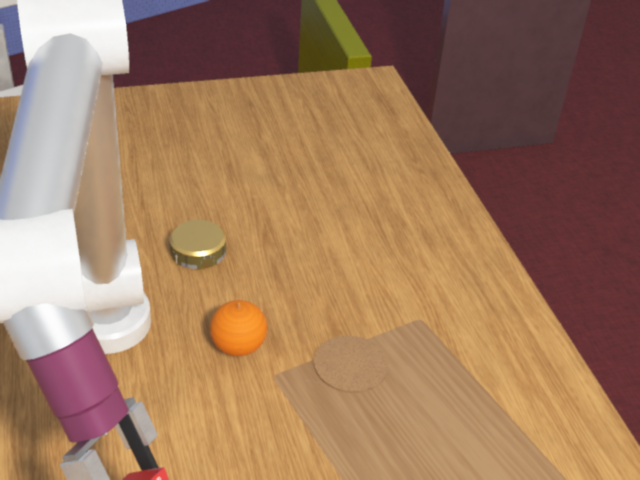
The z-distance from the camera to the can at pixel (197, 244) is 1.3 m.
